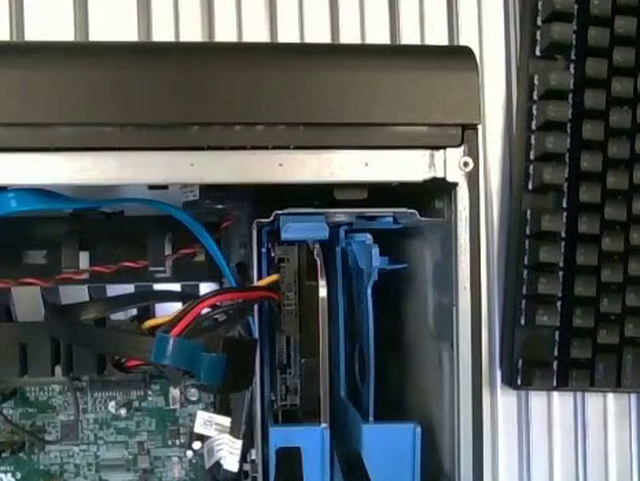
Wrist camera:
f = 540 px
Distance (the black keyboard located at (x=604, y=158), the disk located at (x=302, y=338)): 0.260m
Distance (the surface at (x=176, y=98), the surface at (x=165, y=199)): 0.049m
Distance (the surface at (x=157, y=276), the surface at (x=512, y=25)): 0.300m
Distance (the surface at (x=434, y=282), the surface at (x=188, y=33)): 0.238m
